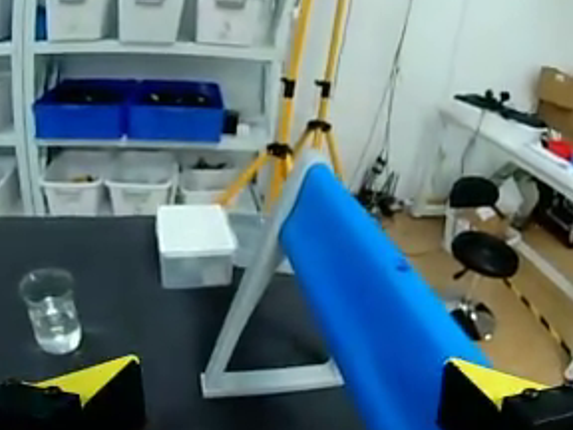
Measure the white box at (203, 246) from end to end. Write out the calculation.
Actual size ≈ 10.5 cm
Edges: (158, 246), (235, 246)
Apparent size = 235 - 158 = 77 px
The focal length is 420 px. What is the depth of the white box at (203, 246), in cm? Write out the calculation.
Distance from the camera = focal length × actual size / apparent size = 420 × 10.5 / 77 = 57.3 cm
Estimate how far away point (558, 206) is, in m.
2.77
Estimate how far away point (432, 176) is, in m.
2.80
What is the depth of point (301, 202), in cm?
30.8
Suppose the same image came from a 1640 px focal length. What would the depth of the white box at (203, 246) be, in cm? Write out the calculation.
Distance from the camera = focal length × actual size / apparent size = 1640 × 10.5 / 77 = 223.6 cm
